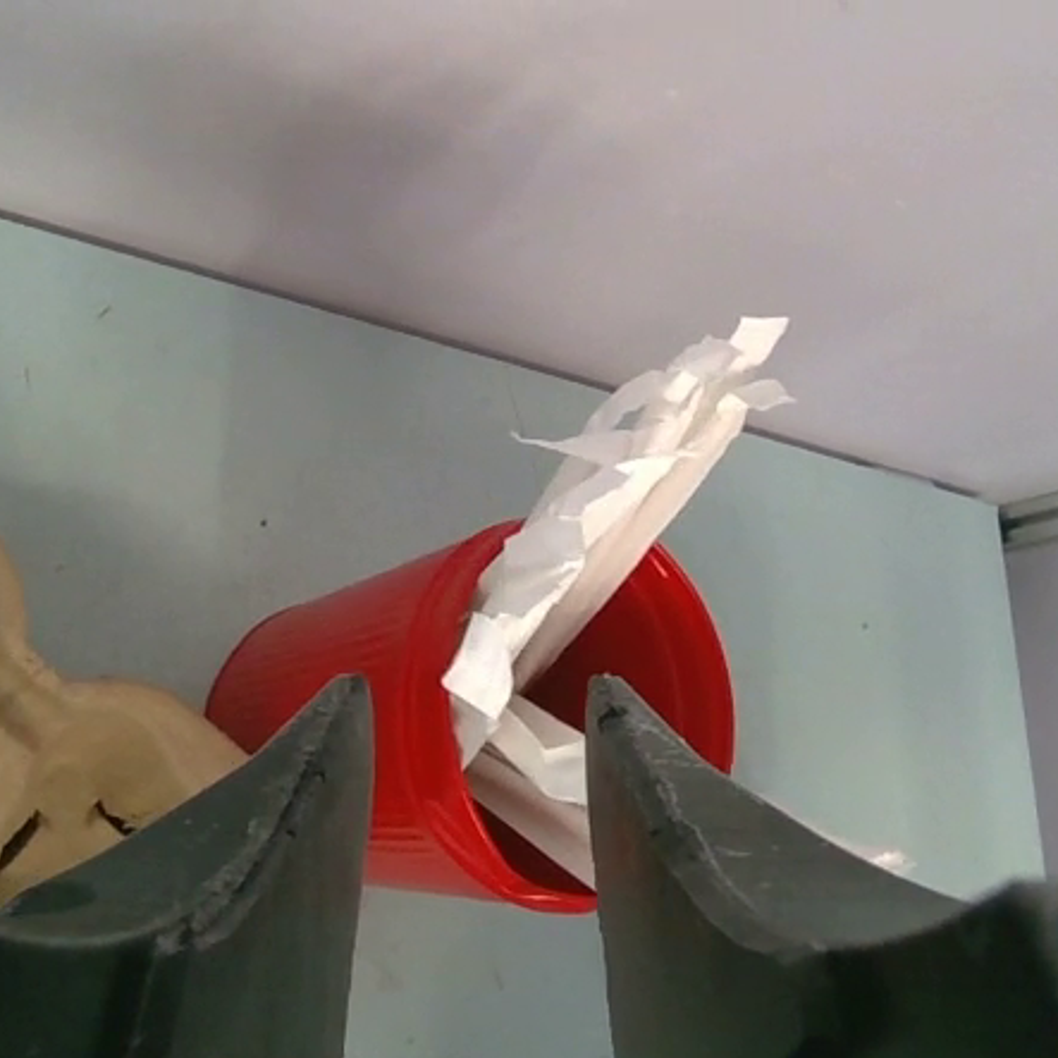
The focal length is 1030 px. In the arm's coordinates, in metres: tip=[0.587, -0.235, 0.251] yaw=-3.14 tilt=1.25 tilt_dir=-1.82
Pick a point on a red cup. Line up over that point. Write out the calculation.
Red cup: at (380, 631)
Where the gripper would land: (80, 791)
Gap right in the picture: about 0.051 m
Gap up in the picture: about 0.039 m
Picture right, in the arm's axes = (cos(yaw), sin(yaw)) = (cos(-3.14), sin(-3.14)) = (-1.000, -0.002)
Picture up, in the arm's axes = (-sin(yaw), cos(yaw)) = (0.002, -1.000)
Move = gap right * picture right + gap up * picture up = 0.051 * (-1.000, -0.002) + 0.039 * (0.002, -1.000) = (-0.051, -0.039) m
Target = tip + move = (0.587, -0.235) + (-0.051, -0.039) = (0.536, -0.274) m
Distance to move = sqrt((-0.051)^2 + (-0.039)^2) = 0.064 m
Lined up before moving (within 0.02 m)? 0.064 >= 0.02, so no
